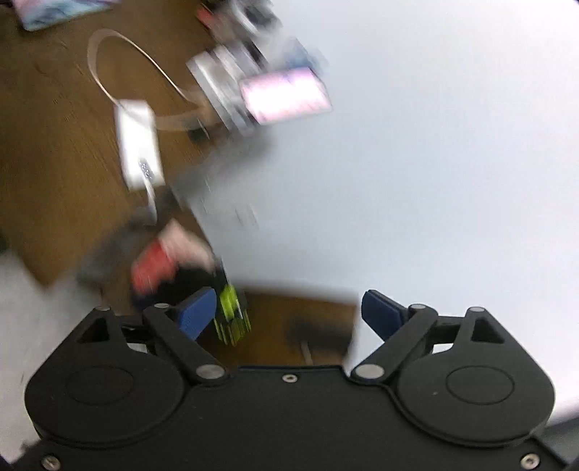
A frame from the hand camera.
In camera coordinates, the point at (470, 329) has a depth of 2.7 in.
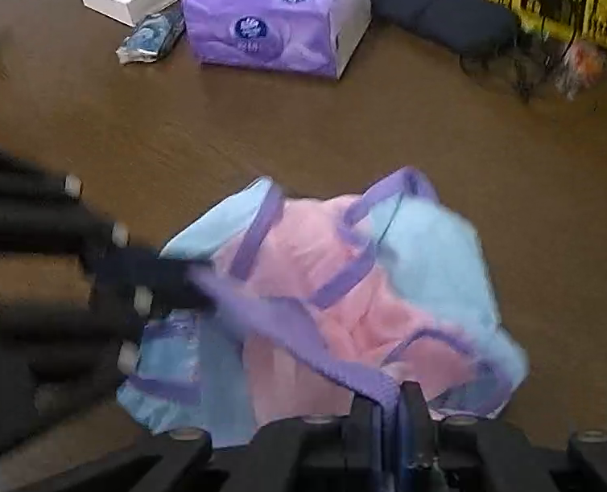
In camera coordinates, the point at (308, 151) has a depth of 16.6 in.
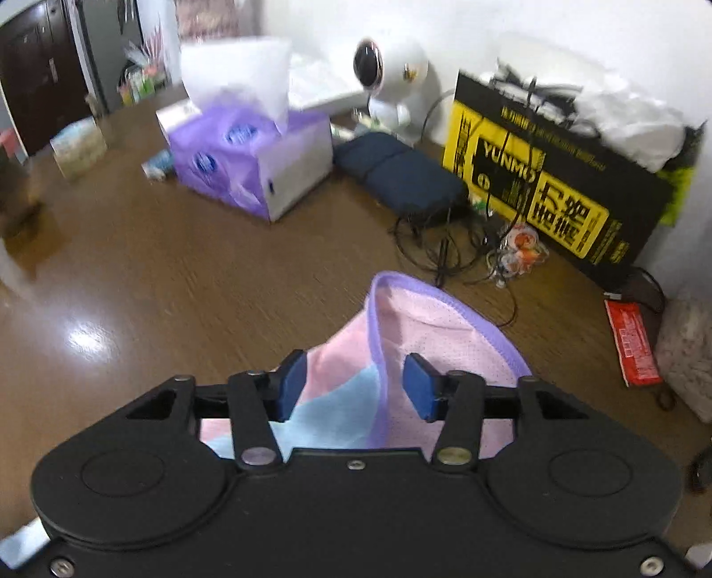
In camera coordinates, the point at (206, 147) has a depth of 9.3 in.
